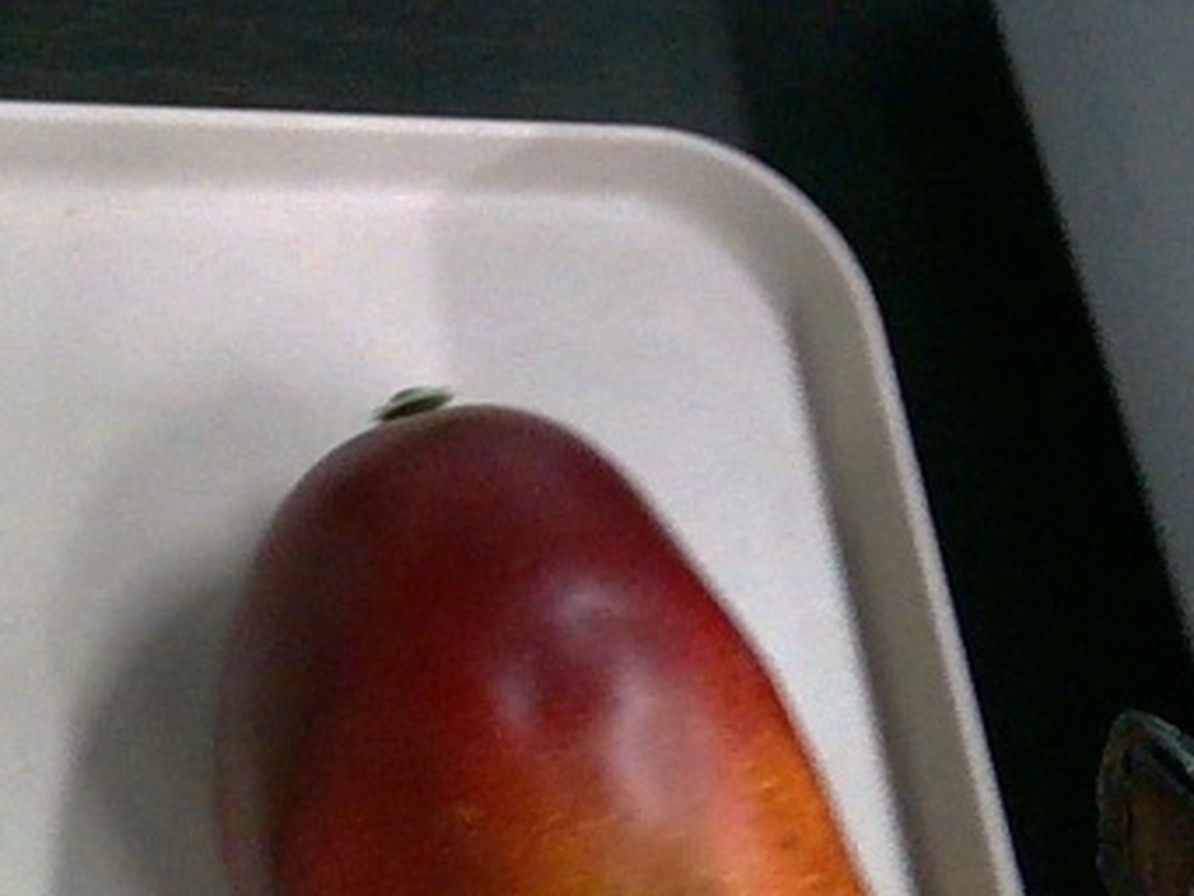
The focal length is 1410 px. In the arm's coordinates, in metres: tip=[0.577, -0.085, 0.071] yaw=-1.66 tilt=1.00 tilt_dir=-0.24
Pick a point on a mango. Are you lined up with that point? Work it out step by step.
Mango: pixel (561, 841)
Spot straight below the gripper: (436, 842)
Error right in the image ≈ 0.011 m
Error up in the image ≈ 0.000 m
Image right, in the arm's axes = (cos(yaw), sin(yaw)) = (cos(-1.66), sin(-1.66)) = (-0.089, -0.996)
Image up, in the arm's axes = (-sin(yaw), cos(yaw)) = (0.996, -0.089)
Move = error right × image right + error up × image up = 0.011 × (-0.089, -0.996) + 0.000 × (0.996, -0.089) = (-0.001, -0.011) m
Target = tip + move = (0.577, -0.085) + (-0.001, -0.011) = (0.576, -0.096) m
Distance to move = √((-0.001)² + (-0.011)²) = 0.011 m
Lined up (within 0.02 m)? 0.011 < 0.02, so yes
